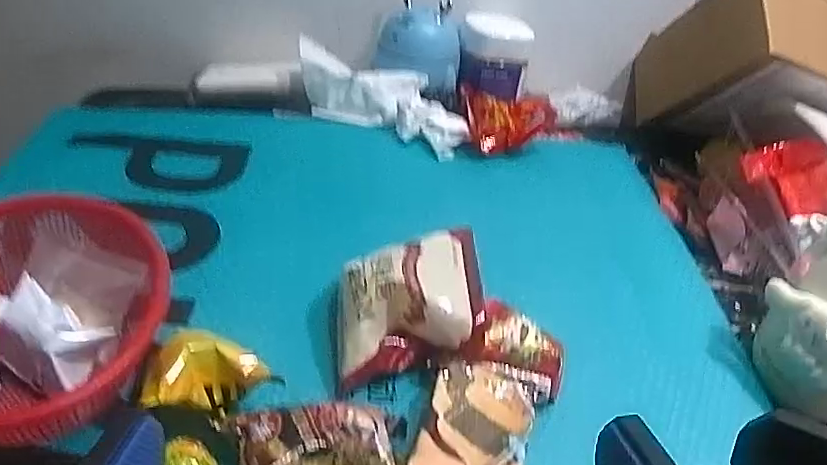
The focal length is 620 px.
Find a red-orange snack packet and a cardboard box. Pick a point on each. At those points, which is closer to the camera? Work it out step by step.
Red-orange snack packet: at (502, 126), depth ≈ 54.4 cm
Cardboard box: at (790, 32), depth ≈ 41.1 cm
Comparison: 41.1 < 54.4
Answer: cardboard box
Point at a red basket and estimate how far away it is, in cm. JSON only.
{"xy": [13, 415], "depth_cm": 22.4}
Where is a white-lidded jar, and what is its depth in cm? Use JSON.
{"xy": [496, 45], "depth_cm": 56.6}
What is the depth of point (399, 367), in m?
0.335
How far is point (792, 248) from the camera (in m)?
0.400
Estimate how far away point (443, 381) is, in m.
0.314
